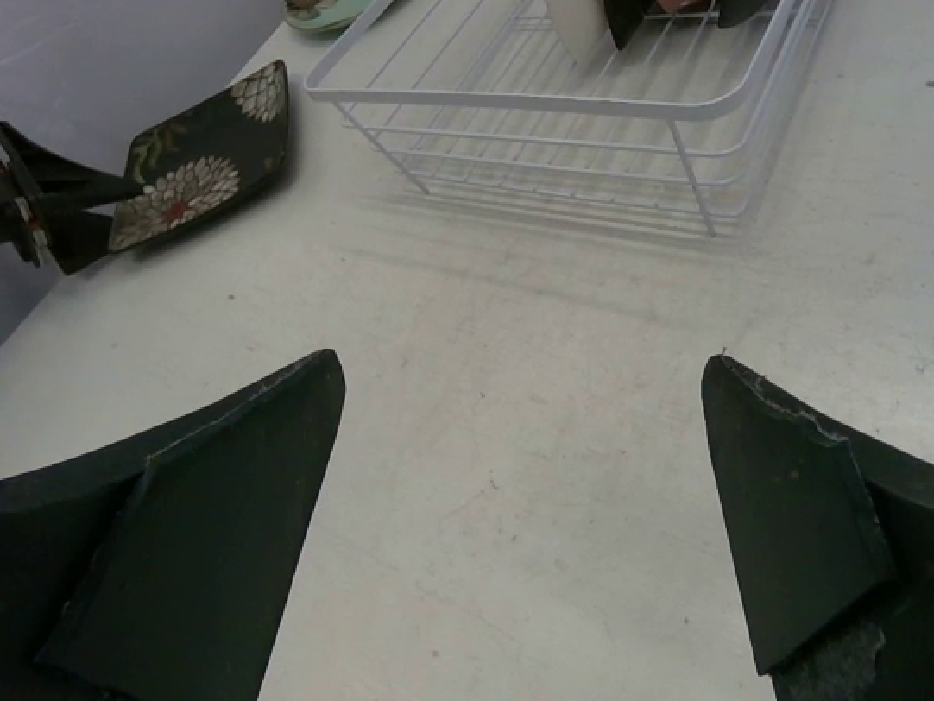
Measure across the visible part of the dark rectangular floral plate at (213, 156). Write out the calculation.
Physical span ≈ 19.6 cm
Opposite edges: (116, 210), (289, 115)
Apparent span = √((289 - 116)² + (210 - 115)²) = 197 px
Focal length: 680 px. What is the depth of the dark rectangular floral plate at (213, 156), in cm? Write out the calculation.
Distance from the camera = focal length × physical span / apparent span = 680 × 19.6 / 197 = 67.7 cm
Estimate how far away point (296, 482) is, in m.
0.124
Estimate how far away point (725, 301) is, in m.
0.384
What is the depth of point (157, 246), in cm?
63.5
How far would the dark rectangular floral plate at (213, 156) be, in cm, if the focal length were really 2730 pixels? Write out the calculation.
Distance from the camera = focal length × physical span / apparent span = 2730 × 19.6 / 197 = 271.6 cm
